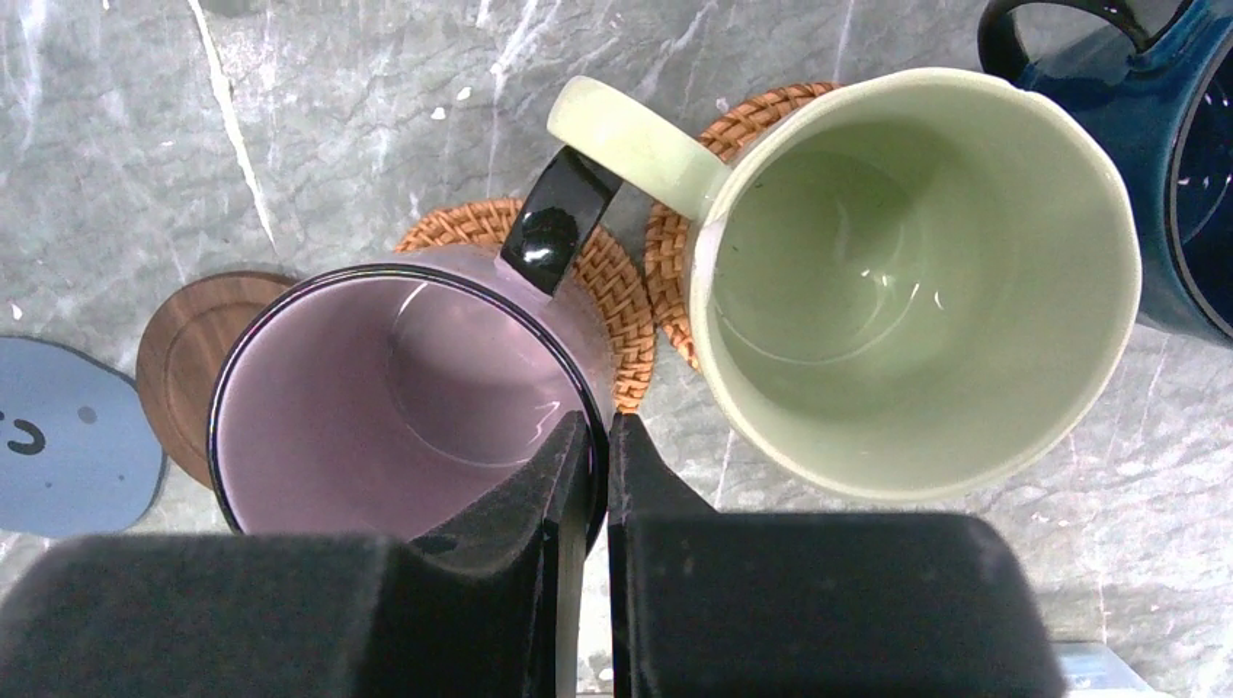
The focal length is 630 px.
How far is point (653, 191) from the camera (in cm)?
13.1
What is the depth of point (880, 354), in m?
0.201
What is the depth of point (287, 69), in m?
0.205
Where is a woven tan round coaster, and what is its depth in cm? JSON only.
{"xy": [737, 127], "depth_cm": 20.3}
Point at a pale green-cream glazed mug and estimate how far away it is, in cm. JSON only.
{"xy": [913, 284], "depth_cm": 20.3}
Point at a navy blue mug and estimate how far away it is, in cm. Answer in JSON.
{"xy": [1140, 79], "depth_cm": 13.4}
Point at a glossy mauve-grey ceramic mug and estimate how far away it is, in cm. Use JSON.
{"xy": [409, 371], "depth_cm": 20.0}
